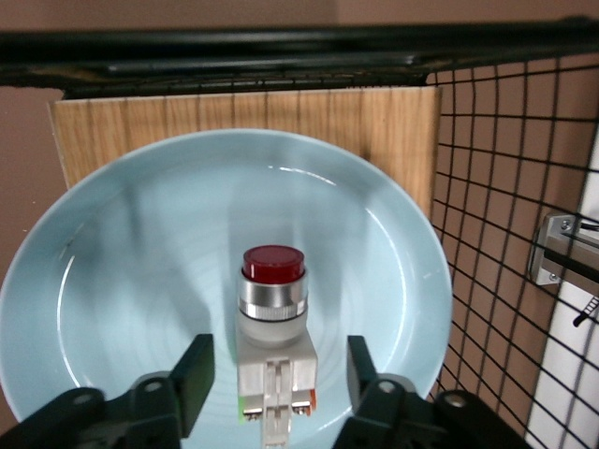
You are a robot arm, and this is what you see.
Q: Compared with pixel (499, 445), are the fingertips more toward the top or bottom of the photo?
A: Top
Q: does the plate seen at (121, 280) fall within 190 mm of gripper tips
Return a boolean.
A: True
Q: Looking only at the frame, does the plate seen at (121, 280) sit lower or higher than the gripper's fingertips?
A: Higher
